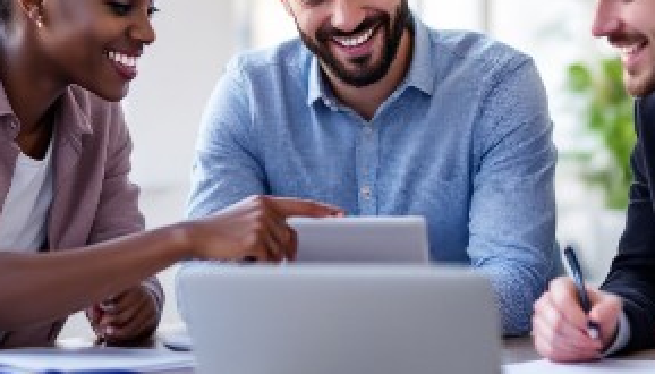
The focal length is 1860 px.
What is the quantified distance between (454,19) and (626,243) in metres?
3.86

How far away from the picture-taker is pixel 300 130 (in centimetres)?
286

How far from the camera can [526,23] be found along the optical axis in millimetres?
6760

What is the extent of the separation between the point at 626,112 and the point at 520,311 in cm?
373

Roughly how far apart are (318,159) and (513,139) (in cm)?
30

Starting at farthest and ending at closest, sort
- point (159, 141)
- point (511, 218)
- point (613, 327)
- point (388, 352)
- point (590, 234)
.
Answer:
point (590, 234)
point (159, 141)
point (511, 218)
point (613, 327)
point (388, 352)

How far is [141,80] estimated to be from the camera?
4199 millimetres

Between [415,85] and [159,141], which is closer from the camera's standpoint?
[415,85]

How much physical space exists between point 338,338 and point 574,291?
2.09ft

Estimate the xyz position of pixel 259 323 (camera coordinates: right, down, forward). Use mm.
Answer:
(-57, 114, 1573)

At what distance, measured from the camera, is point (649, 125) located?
2434mm

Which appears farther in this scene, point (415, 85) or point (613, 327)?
point (415, 85)

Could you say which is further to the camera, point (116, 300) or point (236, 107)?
point (236, 107)

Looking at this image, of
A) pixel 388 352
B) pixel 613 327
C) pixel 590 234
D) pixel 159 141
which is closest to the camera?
pixel 388 352

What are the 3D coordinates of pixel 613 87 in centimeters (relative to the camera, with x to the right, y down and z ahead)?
(96, -33, 623)

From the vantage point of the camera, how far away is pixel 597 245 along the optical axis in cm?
636

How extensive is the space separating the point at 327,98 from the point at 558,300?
0.83m

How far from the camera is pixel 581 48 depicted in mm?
6835

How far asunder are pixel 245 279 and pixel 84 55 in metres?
1.00

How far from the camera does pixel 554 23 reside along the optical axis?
21.8 ft

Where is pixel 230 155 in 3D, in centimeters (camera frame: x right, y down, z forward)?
(-15, -5, 281)

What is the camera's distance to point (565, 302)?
2101 millimetres

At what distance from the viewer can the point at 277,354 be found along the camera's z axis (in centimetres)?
157
